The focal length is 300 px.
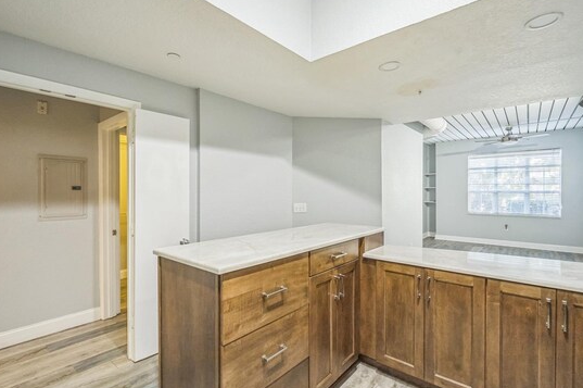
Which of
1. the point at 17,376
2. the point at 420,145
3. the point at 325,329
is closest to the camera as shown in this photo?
the point at 325,329

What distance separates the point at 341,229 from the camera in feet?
8.14

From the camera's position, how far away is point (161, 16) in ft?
5.38

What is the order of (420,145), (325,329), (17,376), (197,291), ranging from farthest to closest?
(420,145), (17,376), (325,329), (197,291)

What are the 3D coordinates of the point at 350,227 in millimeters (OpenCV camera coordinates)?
(519, 298, 2599)

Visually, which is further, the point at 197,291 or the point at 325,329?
the point at 325,329

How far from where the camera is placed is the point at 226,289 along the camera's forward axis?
132 centimetres

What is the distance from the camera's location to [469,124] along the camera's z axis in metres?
5.95

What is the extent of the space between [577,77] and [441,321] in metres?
2.25

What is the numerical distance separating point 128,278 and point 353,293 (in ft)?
6.01

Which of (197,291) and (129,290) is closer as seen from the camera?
(197,291)

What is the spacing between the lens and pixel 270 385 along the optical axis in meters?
1.52

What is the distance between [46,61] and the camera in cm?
203

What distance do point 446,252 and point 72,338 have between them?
3.44 metres

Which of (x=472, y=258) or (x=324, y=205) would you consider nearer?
(x=472, y=258)

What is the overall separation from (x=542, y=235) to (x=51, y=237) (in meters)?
9.14

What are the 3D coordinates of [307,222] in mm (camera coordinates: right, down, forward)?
(212, 362, 3779)

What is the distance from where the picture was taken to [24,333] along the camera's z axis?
9.13ft

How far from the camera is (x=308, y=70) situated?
2.29 meters

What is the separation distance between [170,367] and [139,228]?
1.21m

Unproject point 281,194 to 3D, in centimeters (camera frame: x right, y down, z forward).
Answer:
(-11, 0, 361)

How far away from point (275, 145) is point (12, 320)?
9.83 ft

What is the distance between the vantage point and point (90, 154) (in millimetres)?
3278
